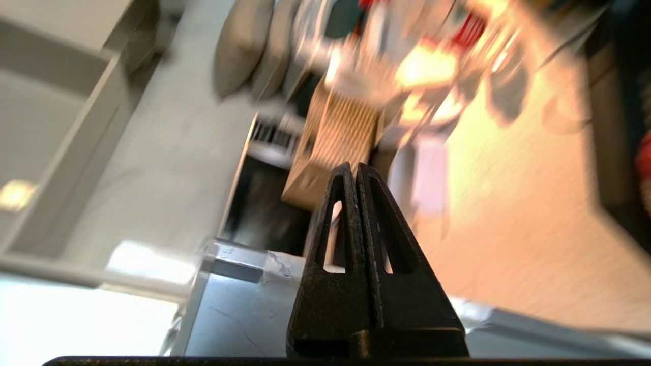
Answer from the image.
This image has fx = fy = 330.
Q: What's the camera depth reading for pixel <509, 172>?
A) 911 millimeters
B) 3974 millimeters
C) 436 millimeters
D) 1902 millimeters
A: C) 436 millimeters
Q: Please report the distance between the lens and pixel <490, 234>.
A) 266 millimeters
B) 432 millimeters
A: B) 432 millimeters
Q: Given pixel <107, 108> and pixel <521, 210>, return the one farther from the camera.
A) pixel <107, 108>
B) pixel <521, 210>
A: A) pixel <107, 108>
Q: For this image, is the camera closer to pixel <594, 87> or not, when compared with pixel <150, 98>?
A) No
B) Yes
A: B) Yes
